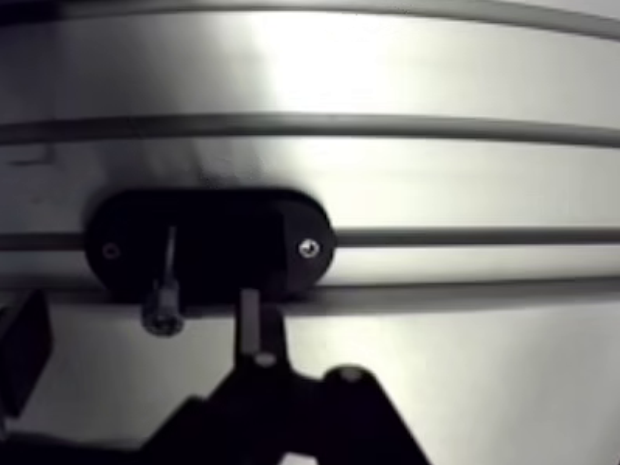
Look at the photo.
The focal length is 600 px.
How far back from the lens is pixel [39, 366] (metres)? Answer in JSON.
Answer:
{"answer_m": 0.160}
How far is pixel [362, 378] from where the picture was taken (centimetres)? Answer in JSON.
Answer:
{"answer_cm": 12.3}
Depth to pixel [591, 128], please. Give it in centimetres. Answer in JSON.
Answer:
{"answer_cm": 24.9}
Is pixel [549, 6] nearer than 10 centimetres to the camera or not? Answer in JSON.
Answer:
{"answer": false}
